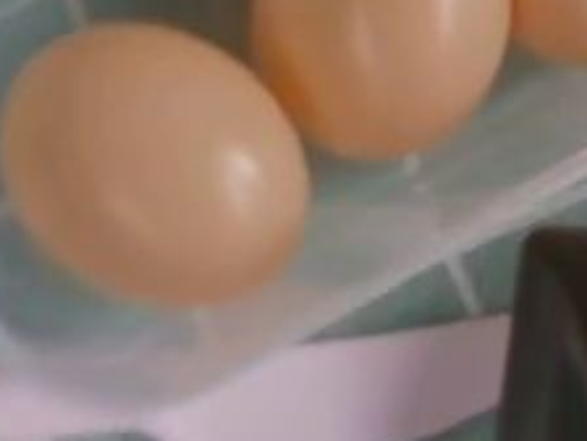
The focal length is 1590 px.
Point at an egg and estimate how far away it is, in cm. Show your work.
Pixel: (153, 169)
Endpoints: (0, 134), (306, 195)
Span in the image = √((306 - 0)² + (195 - 134)²) = 312 px
Physical span ≈ 4.9 cm
Distance from the camera = focal length · physical span / span in the image = 1590 · 4.9 / 312 = 25.0 cm
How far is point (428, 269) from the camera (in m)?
0.289
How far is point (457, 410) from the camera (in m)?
0.284
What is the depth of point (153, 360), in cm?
28.2
